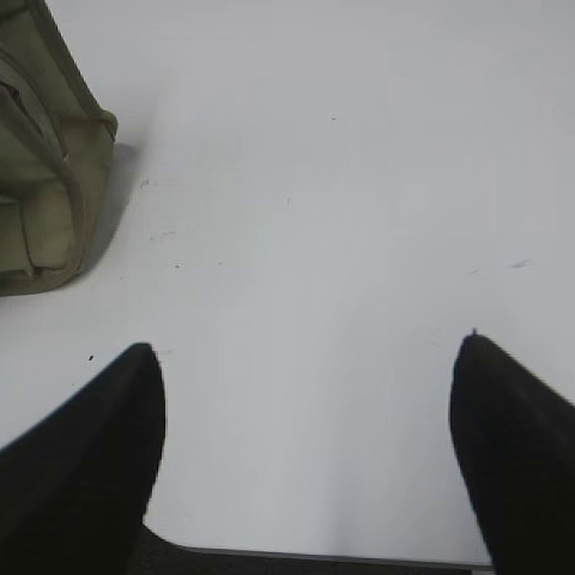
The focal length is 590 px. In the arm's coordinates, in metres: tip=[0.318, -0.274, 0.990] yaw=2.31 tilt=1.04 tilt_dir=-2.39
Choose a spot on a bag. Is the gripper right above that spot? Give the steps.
Bag: at (12, 180)
Going straight down, the gripper lands at: (311, 566)
Gap right in the picture ≈ -0.192 m
Gap up in the picture ≈ 0.223 m
Picture right, in the arm's axes = (cos(yaw), sin(yaw)) = (cos(2.31), sin(2.31)) = (-0.674, 0.739)
Picture up, in the arm's axes = (-sin(yaw), cos(yaw)) = (-0.739, -0.674)
Move = gap right * picture right + gap up * picture up = -0.192 * (-0.674, 0.739) + 0.223 * (-0.739, -0.674) = (-0.035, -0.292) m
Target = tip + move = (0.318, -0.274) + (-0.035, -0.292) = (0.283, -0.566) m
Distance to move = sqrt((-0.035)^2 + (-0.292)^2) = 0.294 m
Lined up (within 0.02 m)? 0.294 >= 0.02, so no
